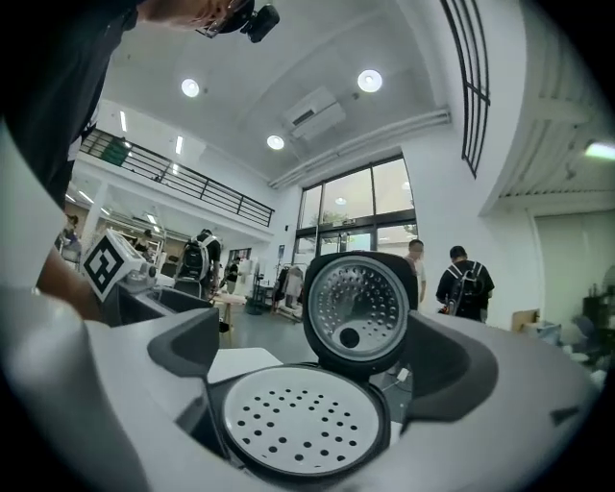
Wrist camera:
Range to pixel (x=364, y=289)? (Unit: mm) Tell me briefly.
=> The distance from the camera to pixel (x=364, y=289) is 294 millimeters.
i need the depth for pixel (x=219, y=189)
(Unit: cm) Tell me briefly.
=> Along the camera's viewing axis, pixel (x=219, y=189) is 405.3 centimeters out.
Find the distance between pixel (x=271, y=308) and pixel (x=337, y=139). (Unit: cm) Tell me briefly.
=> The actual distance between pixel (x=271, y=308) and pixel (x=337, y=139) is close to 551.2 centimeters.
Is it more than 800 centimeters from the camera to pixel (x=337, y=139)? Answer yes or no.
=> no
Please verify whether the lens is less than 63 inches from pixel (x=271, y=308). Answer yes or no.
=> no
